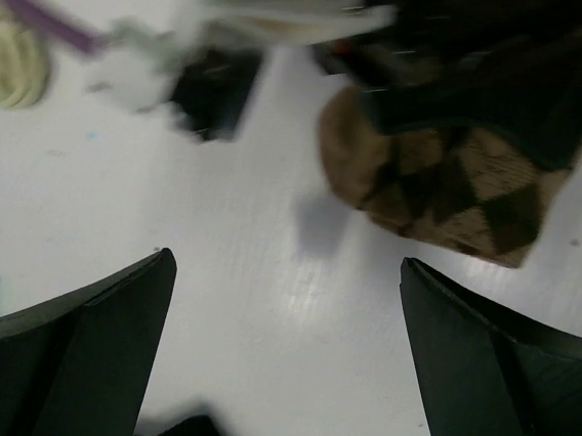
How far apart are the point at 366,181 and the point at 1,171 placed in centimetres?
27.6

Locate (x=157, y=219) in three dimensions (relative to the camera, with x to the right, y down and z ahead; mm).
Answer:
(-91, 1, 275)

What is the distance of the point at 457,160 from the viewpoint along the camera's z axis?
0.19 m

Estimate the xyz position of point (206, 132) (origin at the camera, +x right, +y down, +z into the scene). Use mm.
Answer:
(-26, -27, 126)

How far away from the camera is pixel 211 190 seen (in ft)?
0.86

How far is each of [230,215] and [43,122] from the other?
0.16 meters

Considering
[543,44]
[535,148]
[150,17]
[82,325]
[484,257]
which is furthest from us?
[150,17]

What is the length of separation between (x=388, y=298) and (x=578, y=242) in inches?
4.20

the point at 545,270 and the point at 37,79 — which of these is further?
the point at 37,79

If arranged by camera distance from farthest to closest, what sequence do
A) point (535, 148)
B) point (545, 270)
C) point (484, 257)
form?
point (545, 270), point (484, 257), point (535, 148)

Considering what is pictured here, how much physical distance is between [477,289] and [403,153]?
3.56 inches

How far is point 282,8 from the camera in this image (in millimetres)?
110

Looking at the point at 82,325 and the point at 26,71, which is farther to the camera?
the point at 26,71

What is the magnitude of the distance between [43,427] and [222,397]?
21.8 cm

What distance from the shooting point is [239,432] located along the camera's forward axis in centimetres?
27.8

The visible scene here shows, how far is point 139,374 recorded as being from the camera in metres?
0.12

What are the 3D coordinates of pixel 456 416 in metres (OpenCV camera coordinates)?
(0.039, 0.047, 0.094)

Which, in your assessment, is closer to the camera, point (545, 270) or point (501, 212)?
point (501, 212)

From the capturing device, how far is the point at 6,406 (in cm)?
6.8

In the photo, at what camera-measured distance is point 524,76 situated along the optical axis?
130 mm

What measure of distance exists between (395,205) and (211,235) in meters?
0.12

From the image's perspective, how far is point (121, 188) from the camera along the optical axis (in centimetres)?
28.0

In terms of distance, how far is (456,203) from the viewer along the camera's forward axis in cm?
18.9
